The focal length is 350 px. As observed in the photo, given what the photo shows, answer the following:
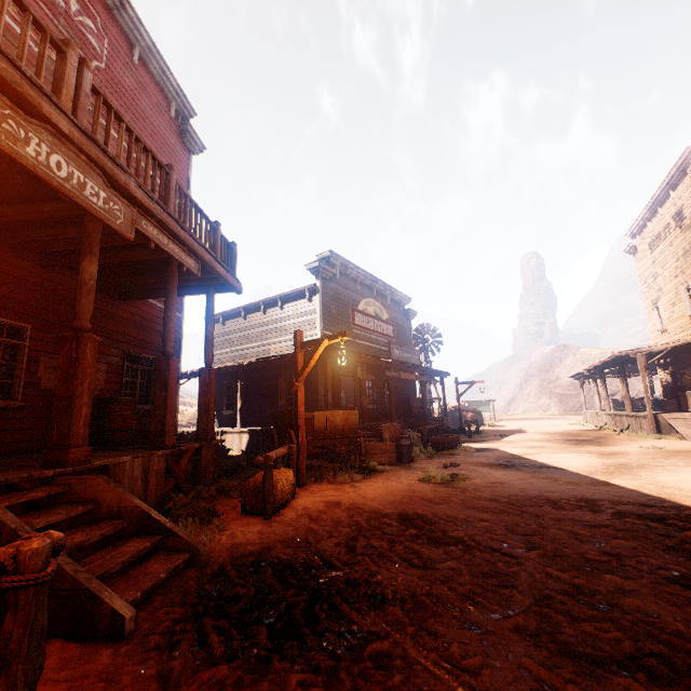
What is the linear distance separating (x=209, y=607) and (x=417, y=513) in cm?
319

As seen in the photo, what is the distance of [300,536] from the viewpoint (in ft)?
14.3

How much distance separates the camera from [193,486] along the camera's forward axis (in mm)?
7059

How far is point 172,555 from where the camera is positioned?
346cm

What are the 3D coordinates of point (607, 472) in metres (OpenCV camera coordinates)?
(5.75, 2.79, 7.59)

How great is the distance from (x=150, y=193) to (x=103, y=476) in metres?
4.25

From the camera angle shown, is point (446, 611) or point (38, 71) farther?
point (38, 71)

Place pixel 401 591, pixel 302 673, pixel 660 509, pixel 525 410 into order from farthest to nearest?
1. pixel 525 410
2. pixel 660 509
3. pixel 401 591
4. pixel 302 673

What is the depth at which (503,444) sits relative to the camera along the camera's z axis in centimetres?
1408

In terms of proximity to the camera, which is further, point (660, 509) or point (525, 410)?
point (525, 410)

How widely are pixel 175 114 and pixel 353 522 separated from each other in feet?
47.6

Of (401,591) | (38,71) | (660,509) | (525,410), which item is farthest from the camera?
(525,410)

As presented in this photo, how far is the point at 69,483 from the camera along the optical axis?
3791 millimetres

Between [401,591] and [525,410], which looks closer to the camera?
[401,591]

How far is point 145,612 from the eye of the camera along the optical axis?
2734 mm

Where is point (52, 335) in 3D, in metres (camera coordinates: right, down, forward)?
(-6.04, -0.21, 7.11)

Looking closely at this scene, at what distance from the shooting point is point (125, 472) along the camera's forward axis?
493 centimetres

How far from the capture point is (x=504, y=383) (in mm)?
74062

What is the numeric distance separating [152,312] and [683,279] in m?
25.0

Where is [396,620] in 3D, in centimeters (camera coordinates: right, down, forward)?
(37, 200, 251)

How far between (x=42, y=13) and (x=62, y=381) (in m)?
8.49

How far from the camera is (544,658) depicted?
2.09 m

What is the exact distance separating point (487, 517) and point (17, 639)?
482cm
